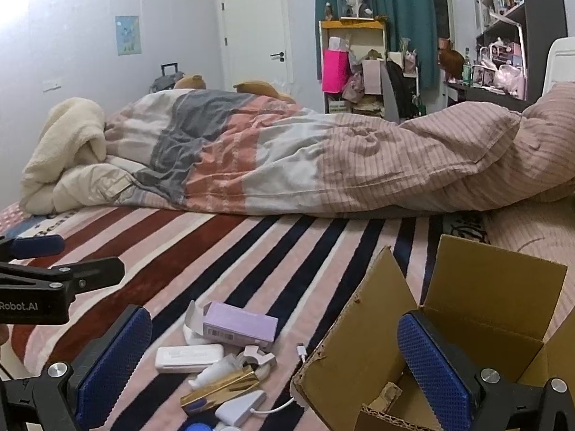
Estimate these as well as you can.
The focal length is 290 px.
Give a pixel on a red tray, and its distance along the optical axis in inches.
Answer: No red tray visible.
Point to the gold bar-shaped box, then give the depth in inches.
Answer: (222, 387), 10.5in
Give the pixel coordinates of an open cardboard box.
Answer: (498, 336)
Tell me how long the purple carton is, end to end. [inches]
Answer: 3.5in.
